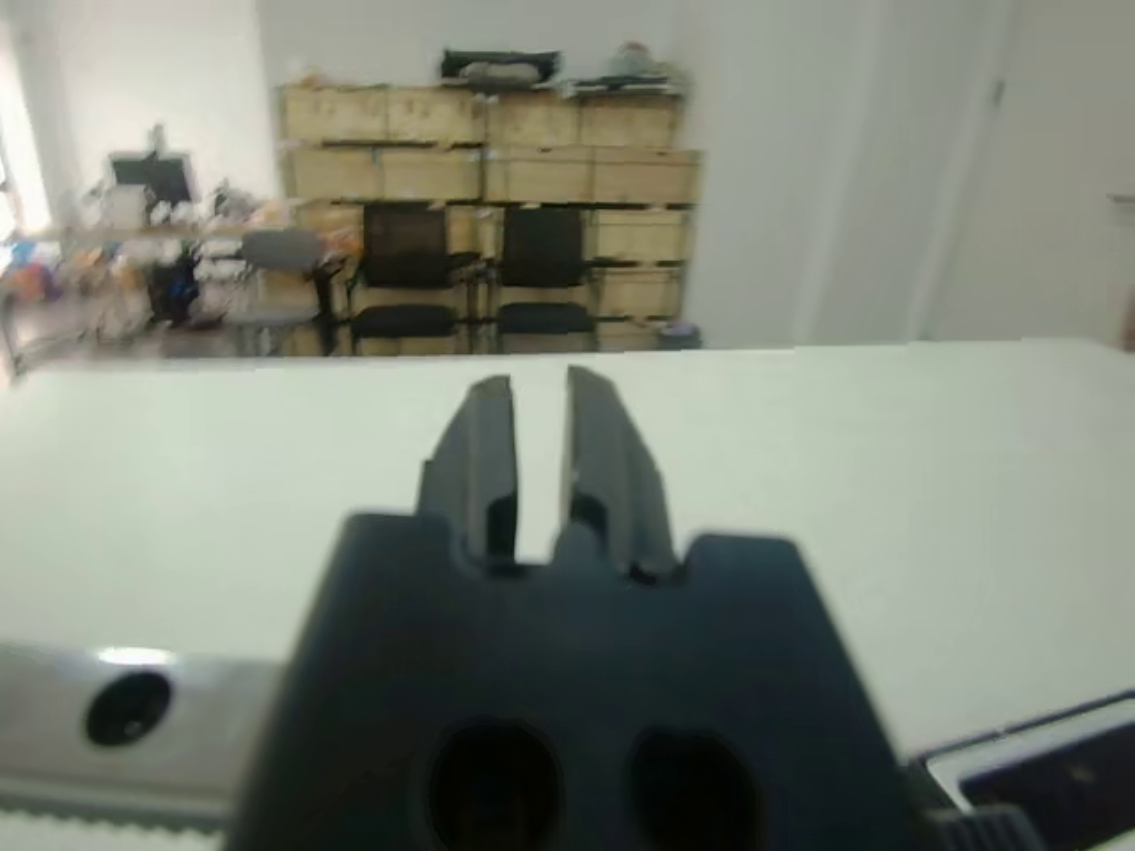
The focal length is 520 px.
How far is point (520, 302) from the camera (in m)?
2.448
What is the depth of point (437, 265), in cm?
235.3
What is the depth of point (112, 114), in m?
2.870
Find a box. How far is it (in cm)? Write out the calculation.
Pixel: (632, 176)
Opposite edges: (594, 175), (697, 175)
Size in pixels = 697 - 594 = 103 px
Actual size ≈ 48.0 cm
Depth = focal length * actual size / size in pixels = 520 * 48.0 / 103 = 242.3 cm
